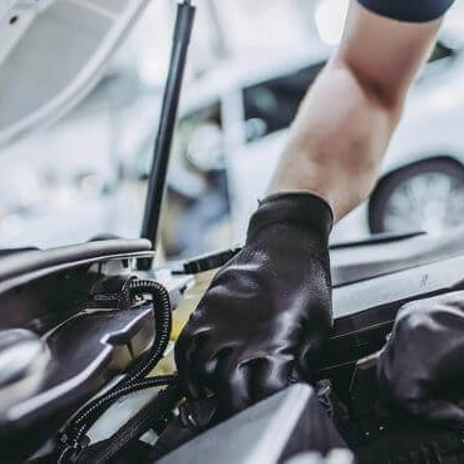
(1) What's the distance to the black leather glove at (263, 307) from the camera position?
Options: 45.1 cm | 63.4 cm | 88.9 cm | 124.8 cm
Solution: 88.9 cm
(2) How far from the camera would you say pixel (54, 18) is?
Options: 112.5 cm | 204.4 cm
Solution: 112.5 cm
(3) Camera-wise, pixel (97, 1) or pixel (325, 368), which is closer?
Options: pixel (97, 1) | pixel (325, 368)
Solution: pixel (325, 368)
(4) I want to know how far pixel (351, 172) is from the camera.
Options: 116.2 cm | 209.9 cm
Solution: 116.2 cm
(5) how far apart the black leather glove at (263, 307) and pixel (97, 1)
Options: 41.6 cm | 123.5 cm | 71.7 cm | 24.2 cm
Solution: 41.6 cm
